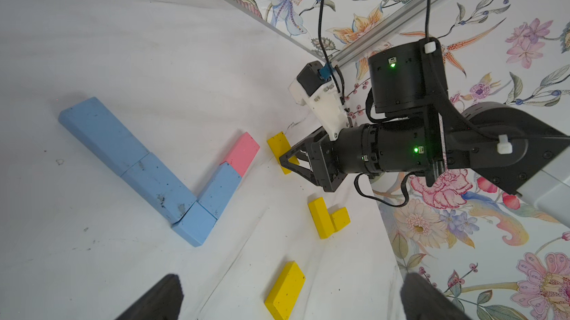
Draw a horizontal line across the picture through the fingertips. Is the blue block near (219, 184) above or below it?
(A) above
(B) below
A

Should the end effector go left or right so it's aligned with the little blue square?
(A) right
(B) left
B

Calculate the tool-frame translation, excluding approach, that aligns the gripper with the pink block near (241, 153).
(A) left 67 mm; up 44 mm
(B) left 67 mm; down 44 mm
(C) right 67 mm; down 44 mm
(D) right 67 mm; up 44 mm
B

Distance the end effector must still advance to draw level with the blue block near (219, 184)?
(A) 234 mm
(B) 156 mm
B

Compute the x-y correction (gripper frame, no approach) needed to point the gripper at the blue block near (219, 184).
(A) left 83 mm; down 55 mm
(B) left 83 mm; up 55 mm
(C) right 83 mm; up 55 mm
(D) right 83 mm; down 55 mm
A

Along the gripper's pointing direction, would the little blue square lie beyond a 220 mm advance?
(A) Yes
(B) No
B

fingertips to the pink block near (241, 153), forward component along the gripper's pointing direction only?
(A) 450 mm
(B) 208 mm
B

